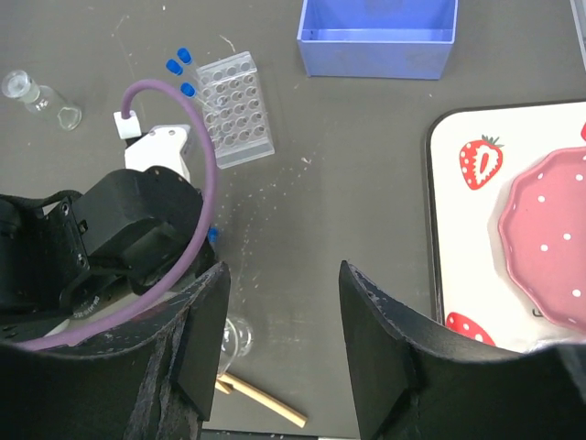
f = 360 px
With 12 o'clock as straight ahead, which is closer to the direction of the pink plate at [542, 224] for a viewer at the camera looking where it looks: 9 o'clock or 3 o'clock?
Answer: 3 o'clock
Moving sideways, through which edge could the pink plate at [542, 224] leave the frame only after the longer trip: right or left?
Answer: Left
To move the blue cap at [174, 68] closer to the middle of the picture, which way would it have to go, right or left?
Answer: Right
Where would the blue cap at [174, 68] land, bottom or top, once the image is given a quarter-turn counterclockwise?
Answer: Bottom
